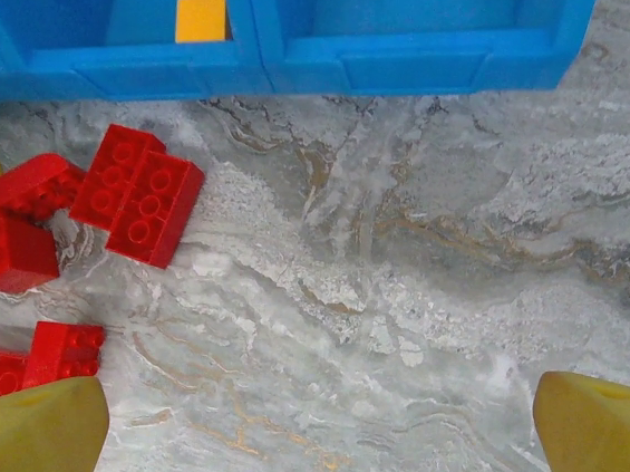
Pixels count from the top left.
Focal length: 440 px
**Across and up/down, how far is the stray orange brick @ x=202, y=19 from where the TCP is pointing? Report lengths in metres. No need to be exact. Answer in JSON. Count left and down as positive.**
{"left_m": 0.07, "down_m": -0.08}

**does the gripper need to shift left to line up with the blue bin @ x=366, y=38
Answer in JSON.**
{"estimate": false}

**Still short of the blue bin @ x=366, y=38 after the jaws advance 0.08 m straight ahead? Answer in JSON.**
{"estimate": true}

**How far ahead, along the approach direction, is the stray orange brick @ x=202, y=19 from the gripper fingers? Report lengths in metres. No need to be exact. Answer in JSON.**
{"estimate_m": 0.22}

